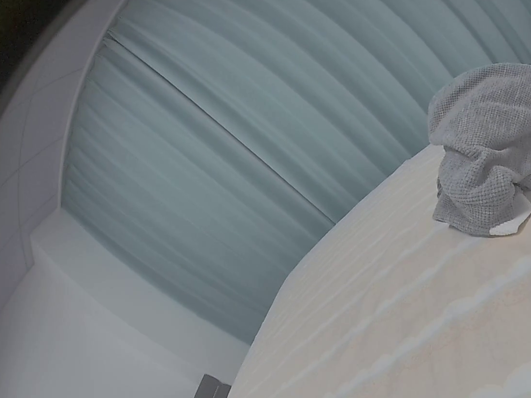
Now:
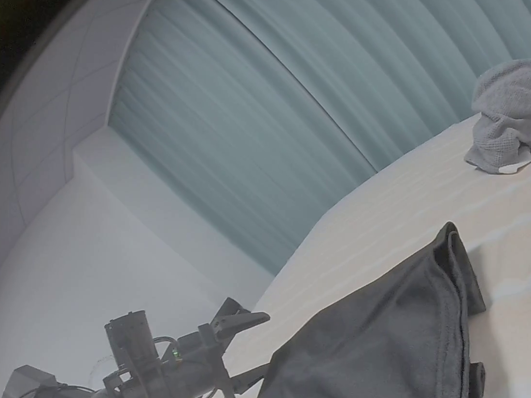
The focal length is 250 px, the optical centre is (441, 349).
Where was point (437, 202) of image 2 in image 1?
[406, 287]
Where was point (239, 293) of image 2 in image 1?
[215, 369]
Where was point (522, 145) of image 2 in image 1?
[515, 188]
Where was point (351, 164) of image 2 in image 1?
[308, 221]
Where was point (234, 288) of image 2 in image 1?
[210, 365]
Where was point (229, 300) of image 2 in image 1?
[206, 376]
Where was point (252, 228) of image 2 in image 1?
[219, 300]
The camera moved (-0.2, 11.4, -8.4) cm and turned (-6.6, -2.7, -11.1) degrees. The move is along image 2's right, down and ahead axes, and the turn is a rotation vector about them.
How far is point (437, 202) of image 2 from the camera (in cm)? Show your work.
Same point in image 1: (406, 287)
Lens distortion: too large to triangulate
Depth by eye ≈ 33.3 cm
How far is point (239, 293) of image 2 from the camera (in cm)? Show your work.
Same point in image 1: (215, 369)
Lens distortion: too large to triangulate
Depth by eye ≈ 189.6 cm
